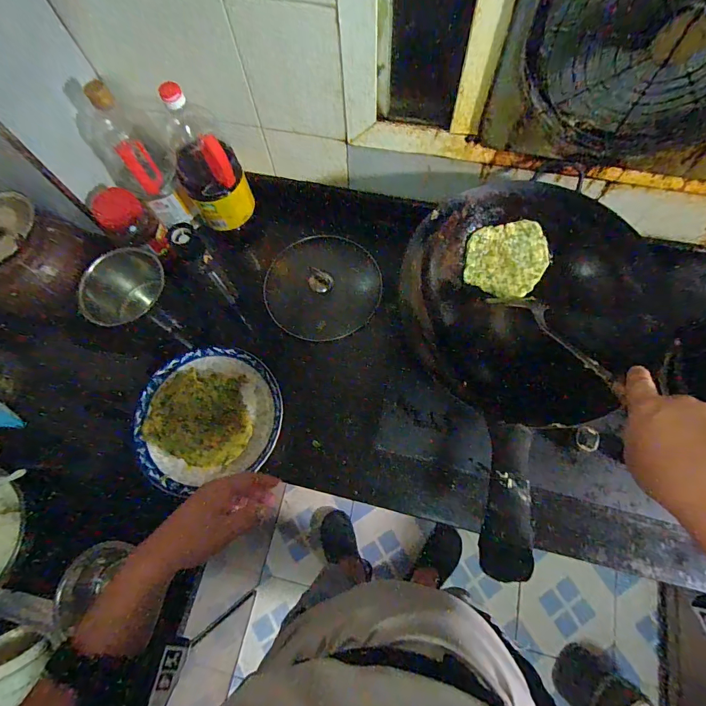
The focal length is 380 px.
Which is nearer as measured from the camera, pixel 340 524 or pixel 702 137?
pixel 702 137

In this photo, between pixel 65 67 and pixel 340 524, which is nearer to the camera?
pixel 65 67

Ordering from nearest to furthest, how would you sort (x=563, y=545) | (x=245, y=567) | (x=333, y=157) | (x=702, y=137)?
(x=702, y=137), (x=563, y=545), (x=333, y=157), (x=245, y=567)

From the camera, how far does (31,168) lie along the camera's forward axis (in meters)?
0.63

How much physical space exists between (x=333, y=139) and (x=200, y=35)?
24.2cm

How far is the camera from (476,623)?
37.9 cm

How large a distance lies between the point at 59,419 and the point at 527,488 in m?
0.90

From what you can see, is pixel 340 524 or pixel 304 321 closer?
pixel 304 321

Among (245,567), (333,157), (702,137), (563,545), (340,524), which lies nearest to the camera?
(702,137)

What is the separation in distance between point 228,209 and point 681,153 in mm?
743

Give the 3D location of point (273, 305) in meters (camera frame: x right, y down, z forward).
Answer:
(-0.158, -0.093, 0.758)

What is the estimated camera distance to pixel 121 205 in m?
0.73

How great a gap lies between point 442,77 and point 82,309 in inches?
28.23

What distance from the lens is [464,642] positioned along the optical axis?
34.9 cm

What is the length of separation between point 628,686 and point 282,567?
3.374 feet

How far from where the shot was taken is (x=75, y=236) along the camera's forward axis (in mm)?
703

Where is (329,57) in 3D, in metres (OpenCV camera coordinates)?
(-0.034, -0.427, 0.554)

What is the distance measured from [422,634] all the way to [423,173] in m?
0.69

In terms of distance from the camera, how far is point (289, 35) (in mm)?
542

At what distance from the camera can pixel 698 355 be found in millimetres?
651

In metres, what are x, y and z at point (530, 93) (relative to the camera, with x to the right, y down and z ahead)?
(0.242, -0.354, 0.522)

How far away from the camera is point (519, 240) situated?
656 mm

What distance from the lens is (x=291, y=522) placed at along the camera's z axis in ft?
4.41
